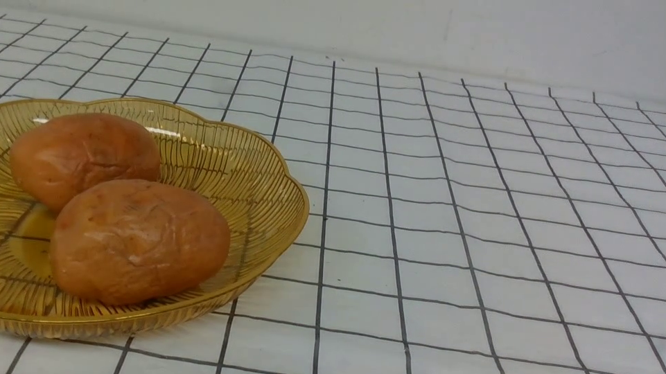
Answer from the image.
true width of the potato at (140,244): 65mm
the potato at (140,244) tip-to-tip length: 93mm
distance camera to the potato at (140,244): 314mm
